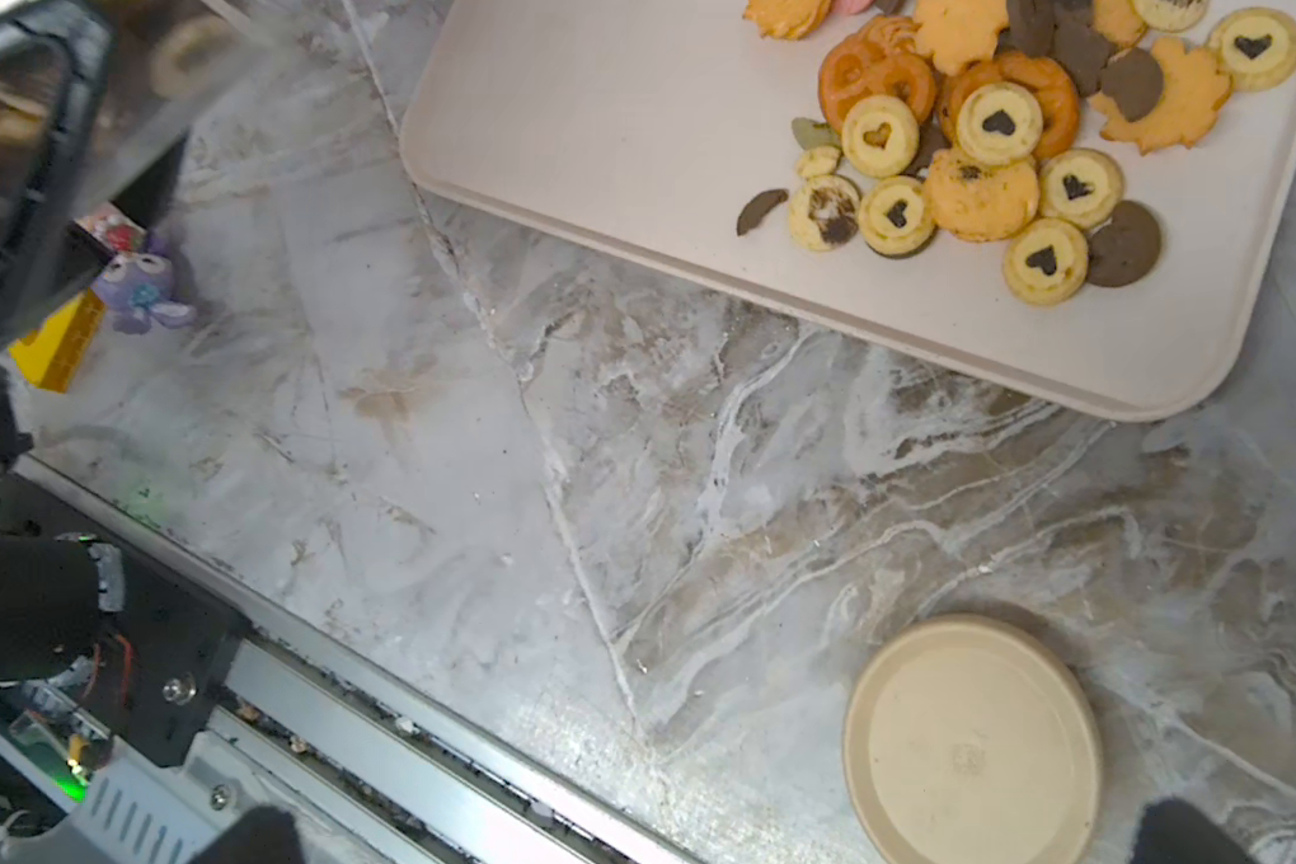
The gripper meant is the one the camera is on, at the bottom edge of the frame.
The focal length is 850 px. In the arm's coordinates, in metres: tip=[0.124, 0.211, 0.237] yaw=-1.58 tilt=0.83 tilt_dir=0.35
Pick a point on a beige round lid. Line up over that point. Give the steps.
Beige round lid: pixel (971, 746)
Spot straight below the gripper: (950, 718)
Error right in the image ≈ 0.006 m
Error up in the image ≈ -0.008 m
Image right, in the arm's axes = (cos(yaw), sin(yaw)) = (cos(-1.58), sin(-1.58)) = (-0.009, -1.000)
Image up, in the arm's axes = (-sin(yaw), cos(yaw)) = (1.000, -0.009)
Move = error right · image right + error up · image up = 0.006 · (-0.009, -1.000) + (-0.008) · (1.000, -0.009) = (-0.008, -0.006) m
New position = tip + move = (0.124, 0.211) + (-0.008, -0.006) = (0.116, 0.205) m
Distance to move = √((-0.008)² + (-0.006)²) = 0.010 m
Lined up before the move (within 0.02 m)? 0.010 < 0.02, so yes
